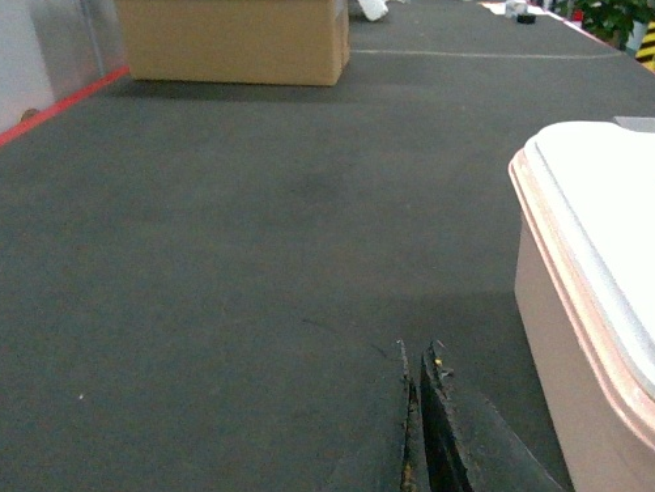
estimated 3D distance, point x=52, y=147 to point x=394, y=287: 65 centimeters
Euclidean point x=319, y=38–point x=184, y=469: 93 centimeters
depth reading for point x=224, y=223: 64 centimeters
farther one between point x=52, y=147 and point x=184, y=469: point x=52, y=147
point x=394, y=287 camera depth: 52 centimeters
